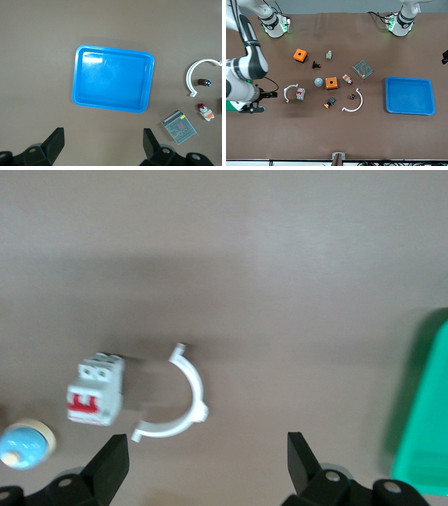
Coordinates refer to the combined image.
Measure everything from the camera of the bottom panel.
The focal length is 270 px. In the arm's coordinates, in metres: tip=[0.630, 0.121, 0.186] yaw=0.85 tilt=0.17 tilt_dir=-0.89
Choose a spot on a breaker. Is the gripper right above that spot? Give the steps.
Breaker: at (95, 388)
Going straight down, the gripper lands at: (219, 344)
Gap right in the image ≈ -0.136 m
Gap up in the image ≈ -0.033 m
Image right, in the arm's axes = (cos(yaw), sin(yaw)) = (cos(0.85), sin(0.85)) = (0.660, 0.751)
Image up, in the arm's axes = (-sin(yaw), cos(yaw)) = (-0.751, 0.660)
Move = gap right × image right + gap up × image up = -0.136 × (0.660, 0.751) + (-0.033) × (-0.751, 0.660) = (-0.065, -0.124) m
New position = tip + move = (0.630, 0.121) + (-0.065, -0.124) = (0.565, -0.003) m
Distance to move = √((-0.065)² + (-0.124)²) = 0.140 m
Lined up (within 0.02 m)? 0.140 ≥ 0.02, so no
